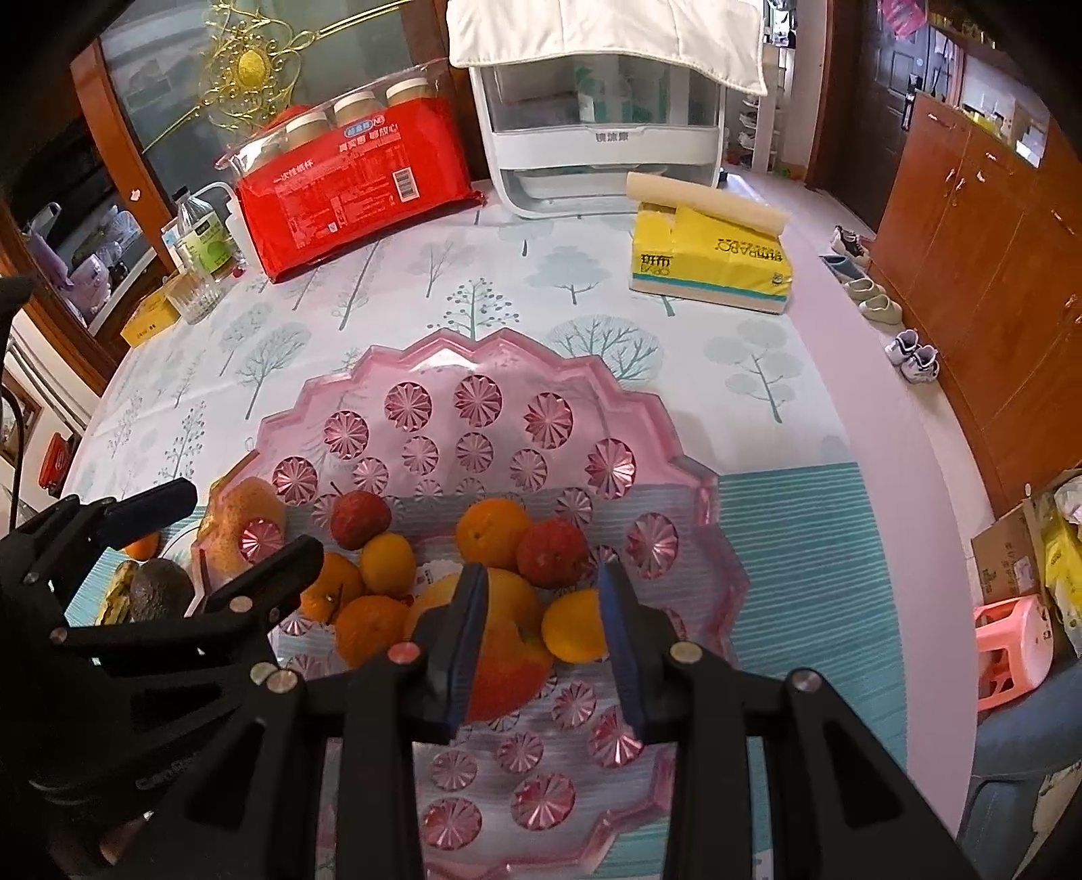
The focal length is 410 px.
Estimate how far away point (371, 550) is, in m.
0.200
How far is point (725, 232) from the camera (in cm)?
27.4
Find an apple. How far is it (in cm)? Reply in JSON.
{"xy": [516, 661], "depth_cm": 14.8}
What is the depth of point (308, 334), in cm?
35.7
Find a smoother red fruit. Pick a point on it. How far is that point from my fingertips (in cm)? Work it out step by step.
Where the fingertips would meet: pixel (546, 579), depth ≈ 12.9 cm
Smoother red fruit: pixel (554, 551), depth ≈ 17.8 cm
Ahead = object depth - fingertip depth = 17.8 - 12.9 = 4.9 cm
Right of the fingertips ≈ 0.4 cm
Down from the fingertips ≈ 0.1 cm
Distance = √(ahead² + right² + down²) = √(4.9² + 0.4² + 0.1²) = 4.9 cm
